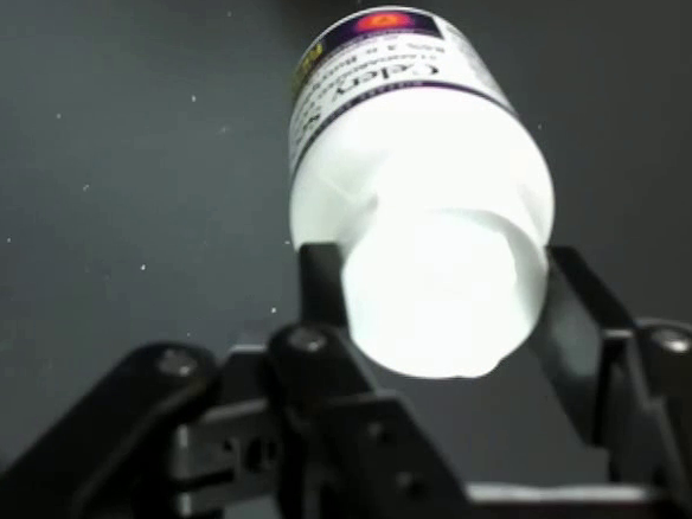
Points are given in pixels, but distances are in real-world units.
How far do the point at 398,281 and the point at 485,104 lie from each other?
42 millimetres

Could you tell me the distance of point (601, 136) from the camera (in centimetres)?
35.3

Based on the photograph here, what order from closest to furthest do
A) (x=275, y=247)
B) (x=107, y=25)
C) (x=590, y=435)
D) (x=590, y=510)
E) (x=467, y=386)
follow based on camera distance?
1. (x=590, y=510)
2. (x=590, y=435)
3. (x=107, y=25)
4. (x=275, y=247)
5. (x=467, y=386)

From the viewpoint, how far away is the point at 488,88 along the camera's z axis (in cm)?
18.6

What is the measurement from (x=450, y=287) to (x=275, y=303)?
20.8 centimetres

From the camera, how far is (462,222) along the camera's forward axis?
0.15 meters

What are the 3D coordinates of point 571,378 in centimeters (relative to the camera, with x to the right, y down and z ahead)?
(3.8, 2.0, 15.1)

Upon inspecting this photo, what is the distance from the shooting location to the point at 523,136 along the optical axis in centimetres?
17.3

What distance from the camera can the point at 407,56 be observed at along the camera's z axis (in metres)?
0.19

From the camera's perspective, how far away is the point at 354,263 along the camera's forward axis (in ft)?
0.51

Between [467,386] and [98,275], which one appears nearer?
[98,275]

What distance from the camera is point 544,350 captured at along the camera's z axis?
6.56 inches

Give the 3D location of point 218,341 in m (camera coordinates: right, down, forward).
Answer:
(-0.054, 0.034, 0.366)

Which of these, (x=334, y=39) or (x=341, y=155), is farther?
(x=334, y=39)

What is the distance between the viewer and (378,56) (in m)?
0.19

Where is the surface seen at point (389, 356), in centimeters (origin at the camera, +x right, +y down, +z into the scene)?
(0.8, 1.8, 16.5)

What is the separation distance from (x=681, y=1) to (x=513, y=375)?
171mm

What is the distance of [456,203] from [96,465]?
81 millimetres

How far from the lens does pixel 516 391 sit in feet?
1.32

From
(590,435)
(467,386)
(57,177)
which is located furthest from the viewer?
(467,386)

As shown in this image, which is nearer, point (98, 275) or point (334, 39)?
point (334, 39)

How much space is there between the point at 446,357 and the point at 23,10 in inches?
8.44

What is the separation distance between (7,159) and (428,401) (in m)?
0.21
